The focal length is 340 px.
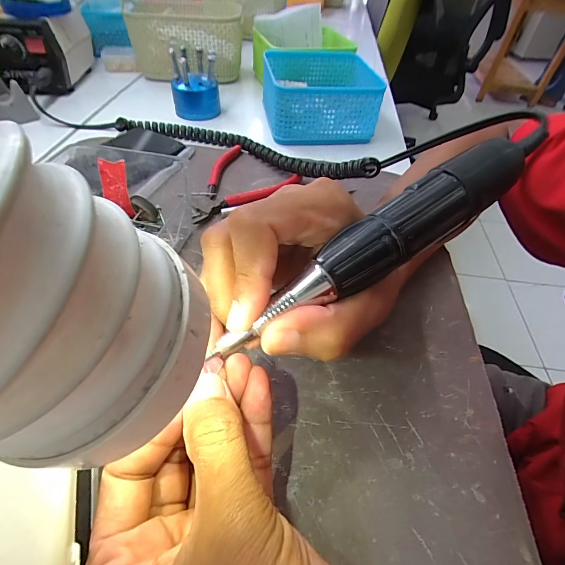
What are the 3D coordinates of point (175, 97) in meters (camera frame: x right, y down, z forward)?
(-0.134, -0.231, 0.423)

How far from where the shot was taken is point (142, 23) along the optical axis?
0.462m

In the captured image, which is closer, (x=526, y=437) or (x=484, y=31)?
(x=526, y=437)

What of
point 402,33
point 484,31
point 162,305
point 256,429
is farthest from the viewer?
point 484,31

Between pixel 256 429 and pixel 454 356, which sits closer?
pixel 256 429

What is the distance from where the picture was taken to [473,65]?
1.434 meters

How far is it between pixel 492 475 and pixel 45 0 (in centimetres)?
64.5

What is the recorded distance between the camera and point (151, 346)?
72 millimetres

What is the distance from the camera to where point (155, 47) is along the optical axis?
1.627 feet

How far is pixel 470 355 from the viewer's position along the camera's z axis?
222 millimetres

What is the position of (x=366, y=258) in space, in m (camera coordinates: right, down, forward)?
(0.034, -0.010, 0.138)

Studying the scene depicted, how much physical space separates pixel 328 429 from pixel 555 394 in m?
0.413

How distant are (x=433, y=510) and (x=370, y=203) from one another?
0.852ft

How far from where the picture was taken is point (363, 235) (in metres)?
0.140

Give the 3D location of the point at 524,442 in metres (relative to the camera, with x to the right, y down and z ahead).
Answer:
(0.283, 0.187, 0.396)

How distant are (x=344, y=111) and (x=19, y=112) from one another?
38.3 cm

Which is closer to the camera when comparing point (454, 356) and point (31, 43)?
point (454, 356)

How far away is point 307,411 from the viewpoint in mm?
190

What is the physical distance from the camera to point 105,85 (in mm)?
524

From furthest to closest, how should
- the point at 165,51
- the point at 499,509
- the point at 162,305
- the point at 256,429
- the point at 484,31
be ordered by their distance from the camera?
the point at 484,31
the point at 165,51
the point at 499,509
the point at 256,429
the point at 162,305

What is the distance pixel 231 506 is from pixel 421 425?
0.132 metres

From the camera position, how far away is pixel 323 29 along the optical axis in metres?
0.534

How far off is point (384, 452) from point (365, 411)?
23 mm
